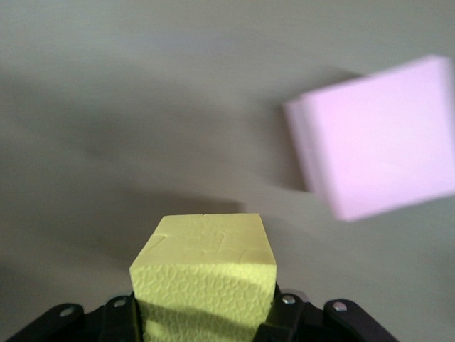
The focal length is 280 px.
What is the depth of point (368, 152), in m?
0.126
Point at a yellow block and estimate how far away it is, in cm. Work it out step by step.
Position in the image: (202, 273)
Opposite edges: (131, 277), (275, 277)
Size in pixels = 275 - 131 = 144 px
Actual size ≈ 5.8 cm
Depth = focal length * actual size / size in pixels = 280 * 5.8 / 144 = 11.3 cm
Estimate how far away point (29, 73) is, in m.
0.184
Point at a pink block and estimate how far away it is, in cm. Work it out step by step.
Position in the image: (373, 135)
Opposite edges: (365, 77), (401, 207)
Size in pixels = sqrt((401 - 365)^2 + (207 - 77)^2) = 135 px
Actual size ≈ 6.3 cm
Depth = focal length * actual size / size in pixels = 280 * 6.3 / 135 = 13.1 cm
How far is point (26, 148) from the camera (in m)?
0.194
